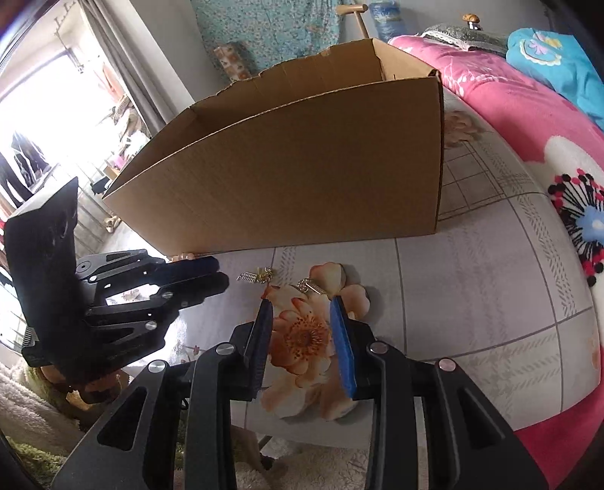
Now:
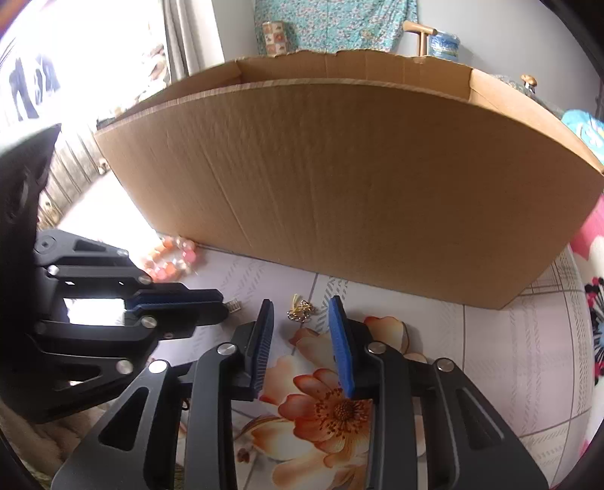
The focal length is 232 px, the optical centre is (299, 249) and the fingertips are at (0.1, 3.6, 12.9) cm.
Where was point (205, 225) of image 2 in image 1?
[196, 238]
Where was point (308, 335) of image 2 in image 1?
[272, 290]
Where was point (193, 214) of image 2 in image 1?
[186, 233]
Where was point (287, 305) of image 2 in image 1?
[257, 274]
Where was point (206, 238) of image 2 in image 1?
[200, 248]
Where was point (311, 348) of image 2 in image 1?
[275, 298]
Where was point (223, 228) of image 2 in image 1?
[204, 236]
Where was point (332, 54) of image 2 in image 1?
[259, 77]
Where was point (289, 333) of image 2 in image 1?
[260, 293]
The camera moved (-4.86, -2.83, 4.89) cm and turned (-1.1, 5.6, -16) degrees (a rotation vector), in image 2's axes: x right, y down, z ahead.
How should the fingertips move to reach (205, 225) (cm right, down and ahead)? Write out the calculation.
Match in image 1: (196, 238)
Lens distortion: too large to triangulate
Depth ≈ 14.3 cm
Right of the camera ≈ -6.1 cm
Down from the camera ≈ -1.5 cm
Offset = (right, down, depth) − fingertips = (-6.1, -1.5, 14.3) − (0.1, 3.6, 12.9) = (-6.2, -5.1, 1.4) cm
Would closing now pinch that exact spot? no
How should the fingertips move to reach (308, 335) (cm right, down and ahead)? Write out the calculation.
Match in image 1: (272, 290)
Lens distortion: small
Without the rotation = (272, 290) rotated by (1.1, -5.6, 16) degrees = (239, 274)
Disparity in x = 239 − 308 = -69 px
Pixels from centre = 239 − 299 = -60 px
Depth = (focal length × move right − pixels from centre × move ahead) ÷ disparity = (232 × (-4.86) − (-60) × 4.89) ÷ (-69) = (-1127.52 − (-293.4)) ÷ (-69) = -834.12 ÷ (-69) = 12.1 cm
Right of the camera ≈ 0.5 cm
Down from the camera ≈ 4.7 cm
Offset = (right, down, depth) − fingertips = (0.5, 4.7, 12.1) − (0.1, 3.6, 12.9) = (0.4, 1.1, -0.8) cm
Would closing now pinch that exact spot? yes
